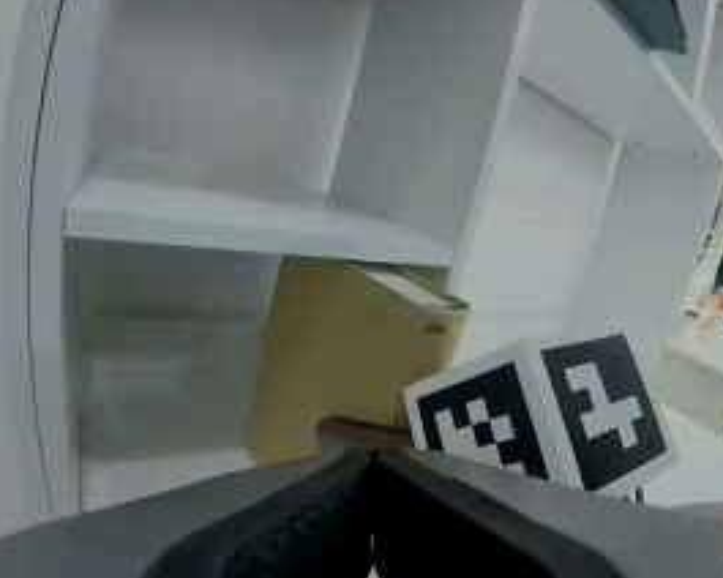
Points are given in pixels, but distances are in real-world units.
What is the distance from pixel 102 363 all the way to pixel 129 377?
0.034 meters

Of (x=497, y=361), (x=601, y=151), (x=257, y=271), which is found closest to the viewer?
(x=497, y=361)

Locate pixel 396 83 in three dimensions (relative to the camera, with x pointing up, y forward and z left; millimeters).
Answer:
(201, 370, -35)

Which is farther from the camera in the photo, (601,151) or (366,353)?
(601,151)

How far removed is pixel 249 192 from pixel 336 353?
0.151 m

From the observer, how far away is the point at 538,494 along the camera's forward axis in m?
0.083

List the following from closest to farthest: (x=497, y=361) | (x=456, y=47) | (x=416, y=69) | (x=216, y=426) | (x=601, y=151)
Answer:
(x=497, y=361)
(x=456, y=47)
(x=416, y=69)
(x=216, y=426)
(x=601, y=151)

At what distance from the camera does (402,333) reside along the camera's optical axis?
0.235m

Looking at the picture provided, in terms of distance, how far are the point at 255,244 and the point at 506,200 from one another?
0.562 metres

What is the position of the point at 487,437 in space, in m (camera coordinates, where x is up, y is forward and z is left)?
(-0.055, 0.145, -0.046)

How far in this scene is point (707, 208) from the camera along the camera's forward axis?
667mm

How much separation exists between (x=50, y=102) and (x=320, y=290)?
0.660ft

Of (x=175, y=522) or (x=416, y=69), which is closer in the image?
(x=175, y=522)

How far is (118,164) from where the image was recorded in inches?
12.16

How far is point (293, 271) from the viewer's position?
1.057 ft

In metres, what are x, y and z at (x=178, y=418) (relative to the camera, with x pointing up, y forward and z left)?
(-0.133, 0.393, 0.184)

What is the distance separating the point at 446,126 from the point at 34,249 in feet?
0.961

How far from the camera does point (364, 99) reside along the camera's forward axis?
0.419m

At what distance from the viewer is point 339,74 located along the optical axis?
0.431m

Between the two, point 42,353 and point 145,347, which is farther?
point 145,347

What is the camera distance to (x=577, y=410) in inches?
5.22

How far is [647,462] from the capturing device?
0.433 feet

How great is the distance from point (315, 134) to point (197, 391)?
12.53 inches
